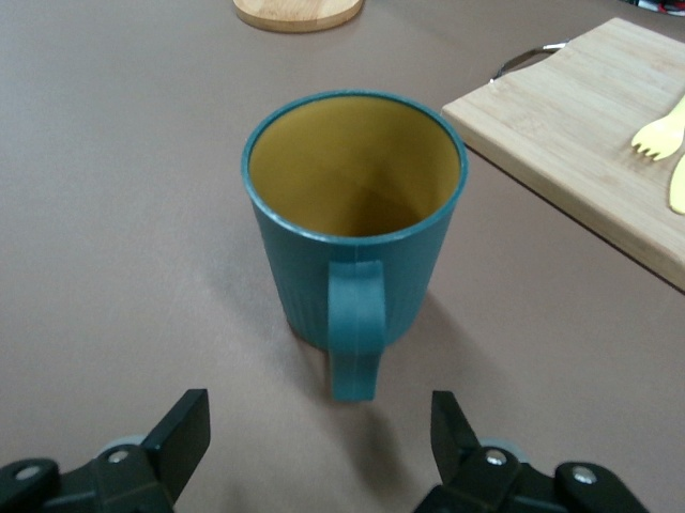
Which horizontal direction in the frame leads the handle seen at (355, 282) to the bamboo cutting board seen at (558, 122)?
Right.

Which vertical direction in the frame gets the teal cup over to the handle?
Down.

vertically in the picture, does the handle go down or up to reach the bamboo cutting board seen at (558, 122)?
Up.

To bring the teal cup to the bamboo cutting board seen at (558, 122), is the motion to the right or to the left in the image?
Right.

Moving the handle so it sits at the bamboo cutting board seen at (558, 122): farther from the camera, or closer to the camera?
Farther.

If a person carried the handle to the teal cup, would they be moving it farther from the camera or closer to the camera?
Farther.

